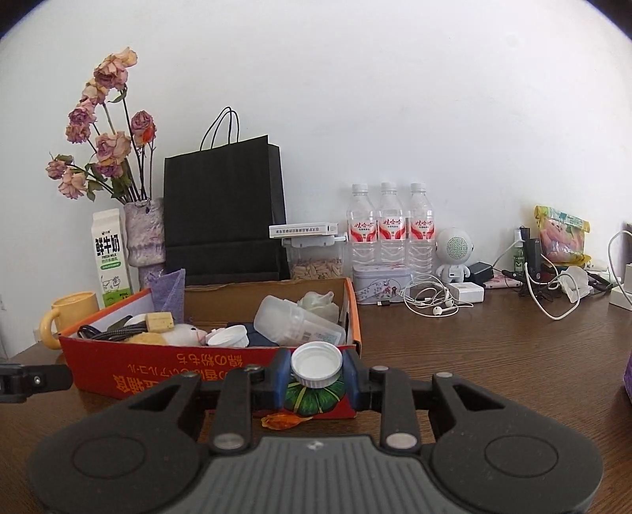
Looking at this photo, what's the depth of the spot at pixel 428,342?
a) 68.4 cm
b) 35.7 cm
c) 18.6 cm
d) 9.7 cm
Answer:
b)
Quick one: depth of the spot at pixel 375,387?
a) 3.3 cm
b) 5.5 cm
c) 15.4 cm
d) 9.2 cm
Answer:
d)
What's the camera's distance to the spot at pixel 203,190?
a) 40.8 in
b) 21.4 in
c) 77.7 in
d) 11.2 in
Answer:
b)
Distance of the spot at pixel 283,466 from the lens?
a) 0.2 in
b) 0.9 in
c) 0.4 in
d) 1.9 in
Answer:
d)
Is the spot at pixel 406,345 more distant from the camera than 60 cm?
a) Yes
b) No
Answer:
b)
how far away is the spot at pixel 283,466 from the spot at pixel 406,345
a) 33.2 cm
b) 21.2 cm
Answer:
a)
